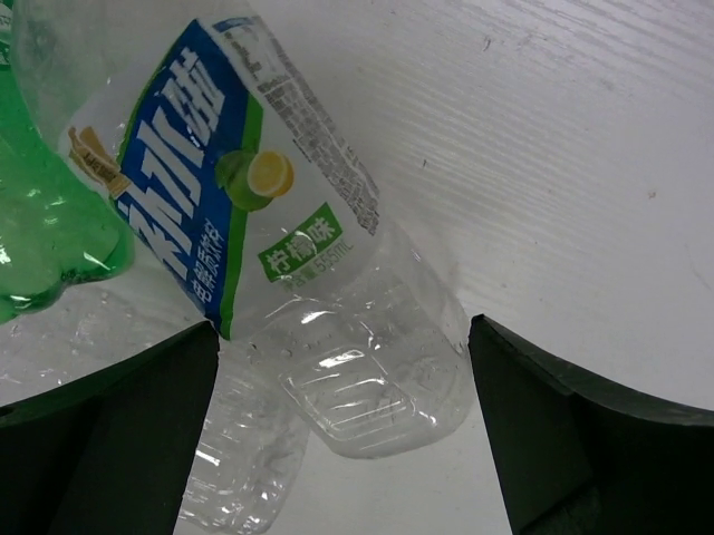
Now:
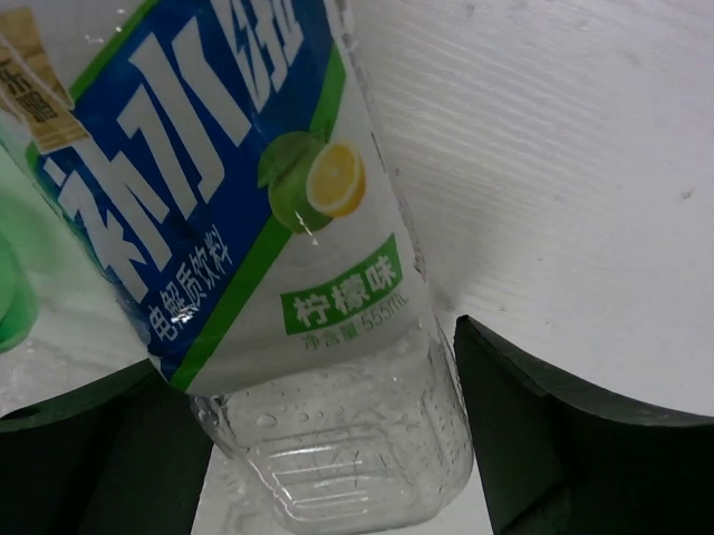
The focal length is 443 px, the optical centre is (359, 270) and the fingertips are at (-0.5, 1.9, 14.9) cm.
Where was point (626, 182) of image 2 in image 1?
[604, 181]
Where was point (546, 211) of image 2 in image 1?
[540, 201]
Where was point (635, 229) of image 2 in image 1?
[613, 221]
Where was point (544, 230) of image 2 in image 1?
[539, 217]
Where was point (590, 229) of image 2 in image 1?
[576, 218]
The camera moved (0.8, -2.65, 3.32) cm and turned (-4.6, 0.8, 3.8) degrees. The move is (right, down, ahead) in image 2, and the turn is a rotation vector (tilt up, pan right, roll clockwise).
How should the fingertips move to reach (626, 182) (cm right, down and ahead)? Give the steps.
Same point in image 1: (604, 181)
Lens distortion: small
Corrected for the turn = (604, 181) rotated by (4.6, -0.8, -3.8) degrees = (593, 128)
Disparity in y = 128 - 182 = -54 px
Pixels from centre = 128 - 270 = -142 px
Depth = (focal length × move down - pixels from centre × move ahead) / disparity = (443 × (-2.65) - (-142) × 3.32) / (-54) = (-1173.95 - (-471.44)) / (-54) = -702.51 / (-54) = 13.0 cm
Right of the camera = (x - centre x) × depth / focal length = (626 - 359) × 13.0 / 443 = 7.8 cm
Down from the camera = (y - centre y) × depth / focal length = (182 - 270) × 13.0 / 443 = -2.6 cm
Offset = (right, down, depth) - fingertips = (7.8, -2.6, 13.0) - (-0.5, 1.9, 14.9) = (8.3, -4.5, -1.9) cm
Would the fingertips close on that exact spot? no
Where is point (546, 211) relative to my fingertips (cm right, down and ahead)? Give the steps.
Same point in image 1: (540, 201)
Lens distortion: small
Corrected for the turn = (540, 201) rotated by (4.6, -0.8, -3.8) degrees = (530, 153)
Disparity in y = 153 - 211 = -58 px
Pixels from centre = 153 - 270 = -117 px
Depth = (focal length × move down - pixels from centre × move ahead) / disparity = (443 × (-2.65) - (-117) × 3.32) / (-58) = (-1173.95 - (-388.44)) / (-58) = -785.51 / (-58) = 13.5 cm
Right of the camera = (x - centre x) × depth / focal length = (546 - 359) × 13.5 / 443 = 5.7 cm
Down from the camera = (y - centre y) × depth / focal length = (211 - 270) × 13.5 / 443 = -1.8 cm
Offset = (right, down, depth) - fingertips = (5.7, -1.8, 13.5) - (-0.5, 1.9, 14.9) = (6.2, -3.7, -1.4) cm
Would the fingertips close on that exact spot? no
